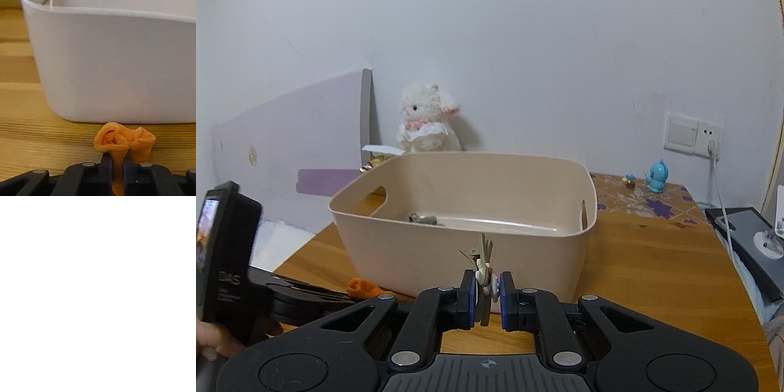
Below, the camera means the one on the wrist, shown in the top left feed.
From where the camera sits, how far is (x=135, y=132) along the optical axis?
149mm

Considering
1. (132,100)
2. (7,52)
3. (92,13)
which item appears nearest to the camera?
(92,13)

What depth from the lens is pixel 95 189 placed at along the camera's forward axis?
9.7cm

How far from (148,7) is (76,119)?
20.9cm

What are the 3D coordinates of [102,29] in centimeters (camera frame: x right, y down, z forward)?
(0.2, -3.7, 12.2)

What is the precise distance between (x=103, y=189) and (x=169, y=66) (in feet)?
0.289

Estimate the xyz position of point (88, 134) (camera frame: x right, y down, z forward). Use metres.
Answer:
(-0.009, 0.032, 0.204)

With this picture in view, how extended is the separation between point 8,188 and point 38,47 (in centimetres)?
9.4

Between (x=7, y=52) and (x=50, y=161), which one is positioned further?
(x=7, y=52)

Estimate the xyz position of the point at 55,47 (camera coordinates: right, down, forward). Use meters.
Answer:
(-0.026, -0.031, 0.137)

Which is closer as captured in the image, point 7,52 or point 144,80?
point 144,80

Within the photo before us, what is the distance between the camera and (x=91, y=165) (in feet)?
0.349

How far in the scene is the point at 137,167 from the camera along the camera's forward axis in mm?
108

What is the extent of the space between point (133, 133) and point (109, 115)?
0.141ft

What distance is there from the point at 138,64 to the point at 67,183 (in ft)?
0.286

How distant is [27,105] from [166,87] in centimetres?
13.7

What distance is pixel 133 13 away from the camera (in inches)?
4.48

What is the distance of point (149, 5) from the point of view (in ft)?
1.008

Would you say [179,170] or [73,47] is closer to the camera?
[73,47]

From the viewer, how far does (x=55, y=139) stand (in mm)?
200

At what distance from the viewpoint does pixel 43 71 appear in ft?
0.535

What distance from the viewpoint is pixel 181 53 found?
13.3 centimetres

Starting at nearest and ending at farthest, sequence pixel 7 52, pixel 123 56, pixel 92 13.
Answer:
1. pixel 92 13
2. pixel 123 56
3. pixel 7 52
